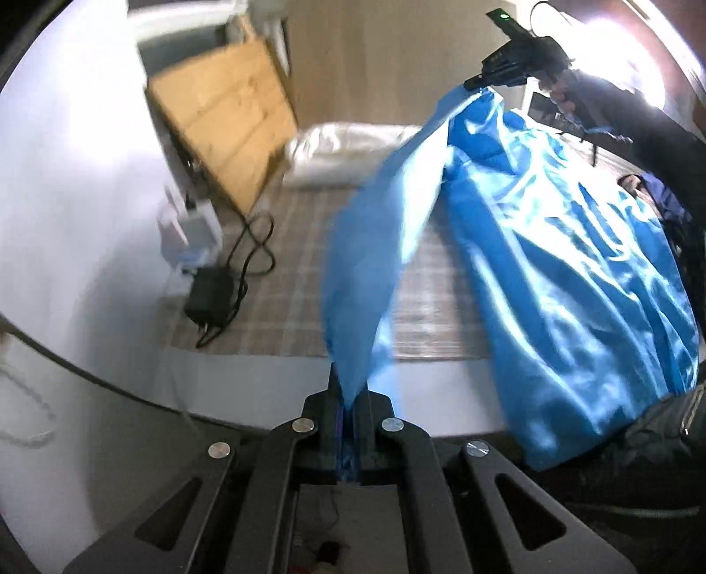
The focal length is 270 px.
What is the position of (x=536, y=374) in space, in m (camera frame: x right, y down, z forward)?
(0.173, 0.072, 0.201)

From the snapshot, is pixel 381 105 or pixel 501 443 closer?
pixel 501 443

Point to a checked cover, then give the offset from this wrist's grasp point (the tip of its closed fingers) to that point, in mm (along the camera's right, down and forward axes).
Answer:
(286, 273), offset (-77, -63, 191)

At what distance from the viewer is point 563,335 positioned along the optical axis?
231 millimetres

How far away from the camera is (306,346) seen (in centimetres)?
26.4

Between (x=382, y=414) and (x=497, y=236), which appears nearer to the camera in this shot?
(x=382, y=414)

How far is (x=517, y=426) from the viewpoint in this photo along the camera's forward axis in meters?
0.190

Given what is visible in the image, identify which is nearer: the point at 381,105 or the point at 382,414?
the point at 382,414

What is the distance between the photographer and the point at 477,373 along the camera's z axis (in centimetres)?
22.9

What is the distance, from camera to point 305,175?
417 millimetres

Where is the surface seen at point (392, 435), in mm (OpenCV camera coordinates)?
(12, 39, 69)

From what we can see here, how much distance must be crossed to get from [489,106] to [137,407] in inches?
30.09

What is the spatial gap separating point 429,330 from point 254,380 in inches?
7.07

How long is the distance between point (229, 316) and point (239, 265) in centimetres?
7.9

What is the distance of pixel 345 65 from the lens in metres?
0.461

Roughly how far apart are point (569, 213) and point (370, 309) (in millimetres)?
483

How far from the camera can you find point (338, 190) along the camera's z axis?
0.416m

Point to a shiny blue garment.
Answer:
[552,247]

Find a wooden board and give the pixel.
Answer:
(220,131)

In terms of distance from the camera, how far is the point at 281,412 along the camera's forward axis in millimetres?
231
